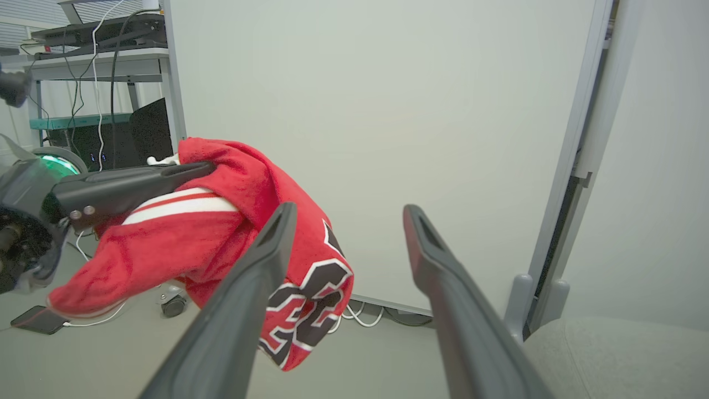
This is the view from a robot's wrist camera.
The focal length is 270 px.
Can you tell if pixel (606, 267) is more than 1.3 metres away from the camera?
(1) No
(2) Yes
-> 1
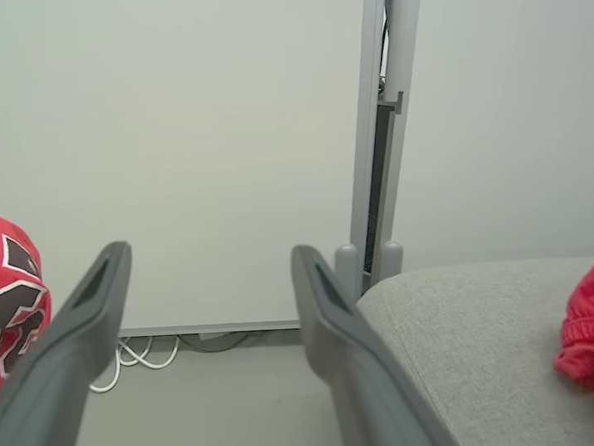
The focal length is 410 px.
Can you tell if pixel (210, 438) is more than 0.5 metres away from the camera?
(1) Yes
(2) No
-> 1
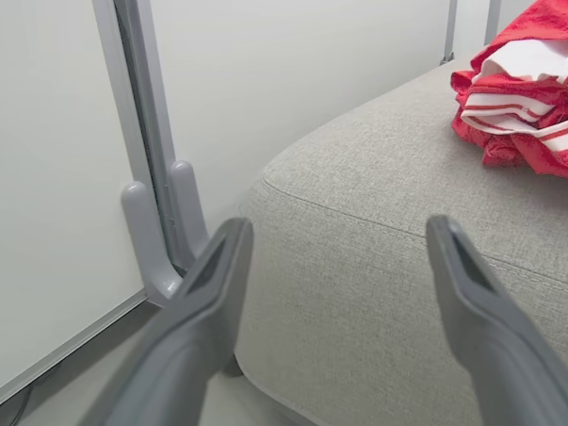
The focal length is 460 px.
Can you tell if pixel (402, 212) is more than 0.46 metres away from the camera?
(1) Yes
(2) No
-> 2
